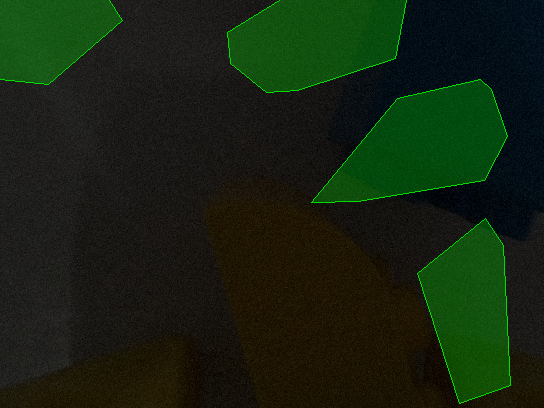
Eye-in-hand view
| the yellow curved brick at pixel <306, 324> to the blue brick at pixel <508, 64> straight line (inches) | 1.6 |
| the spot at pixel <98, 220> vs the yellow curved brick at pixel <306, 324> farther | spot at pixel <98, 220> |
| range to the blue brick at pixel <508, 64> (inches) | 2.3 |
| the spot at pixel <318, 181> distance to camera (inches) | 3.6 |
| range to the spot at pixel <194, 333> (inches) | 3.8 |
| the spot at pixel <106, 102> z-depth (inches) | 3.5 |
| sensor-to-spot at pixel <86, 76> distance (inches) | 3.5 |
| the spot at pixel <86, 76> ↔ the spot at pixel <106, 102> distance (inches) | 0.2 |
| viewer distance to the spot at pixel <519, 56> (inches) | 2.3 |
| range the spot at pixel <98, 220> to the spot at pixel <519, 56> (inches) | 2.8 |
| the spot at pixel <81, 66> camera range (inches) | 3.5 |
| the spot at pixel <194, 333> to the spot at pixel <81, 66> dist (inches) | 2.0 |
